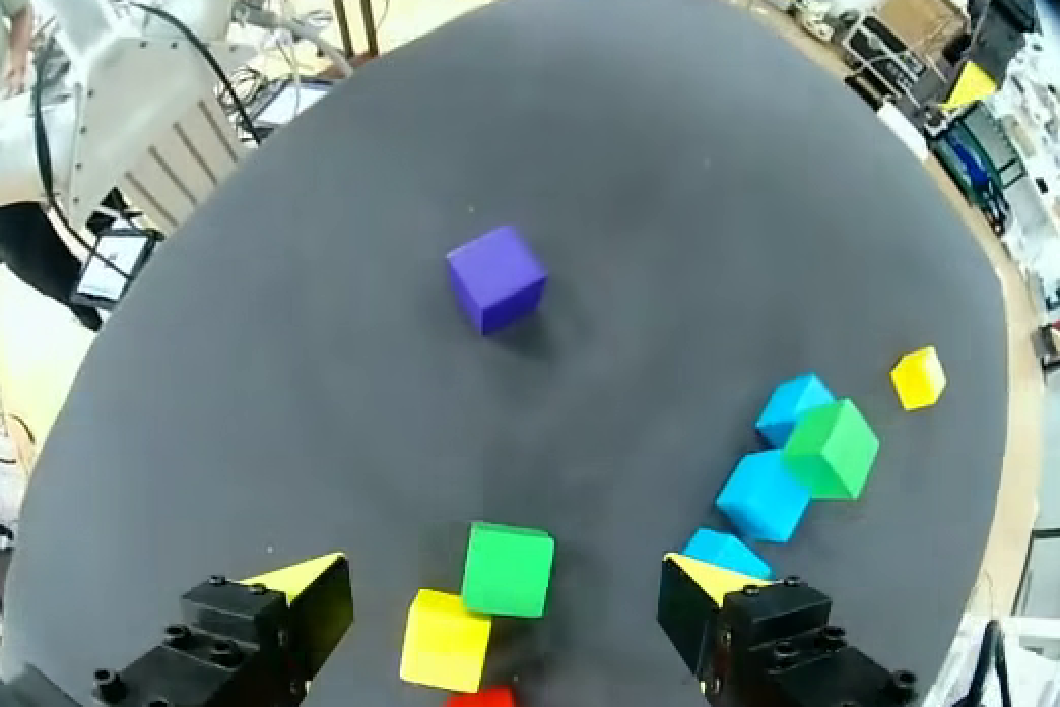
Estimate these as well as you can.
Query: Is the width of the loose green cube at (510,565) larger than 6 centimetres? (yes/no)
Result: No
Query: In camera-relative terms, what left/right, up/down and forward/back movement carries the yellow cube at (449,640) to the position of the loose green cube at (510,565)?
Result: 2.1 centimetres right / 2.8 centimetres up / 0.7 centimetres forward
